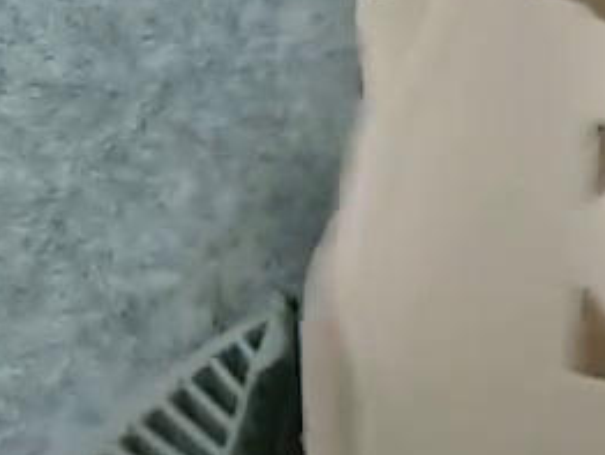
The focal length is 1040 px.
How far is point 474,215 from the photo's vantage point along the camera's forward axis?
0.126m

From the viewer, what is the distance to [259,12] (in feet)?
0.649

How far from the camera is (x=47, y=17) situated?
0.642 ft

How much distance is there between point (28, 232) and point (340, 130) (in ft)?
0.188

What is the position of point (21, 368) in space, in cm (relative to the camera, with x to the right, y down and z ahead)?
(-4.7, 2.4, 18.1)

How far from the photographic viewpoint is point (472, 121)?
0.423 ft

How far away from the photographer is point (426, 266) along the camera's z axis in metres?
0.124

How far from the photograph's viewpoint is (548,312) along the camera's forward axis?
4.86 inches

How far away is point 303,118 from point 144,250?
0.122 ft

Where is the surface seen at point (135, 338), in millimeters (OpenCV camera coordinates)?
(-28, 19, 183)

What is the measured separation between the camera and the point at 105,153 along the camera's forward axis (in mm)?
190

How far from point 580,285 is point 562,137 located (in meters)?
0.019

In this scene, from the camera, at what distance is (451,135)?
0.128 meters

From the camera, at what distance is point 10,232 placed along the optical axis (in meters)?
0.186

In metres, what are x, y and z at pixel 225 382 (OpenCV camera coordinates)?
(-0.008, 0.017, 0.116)
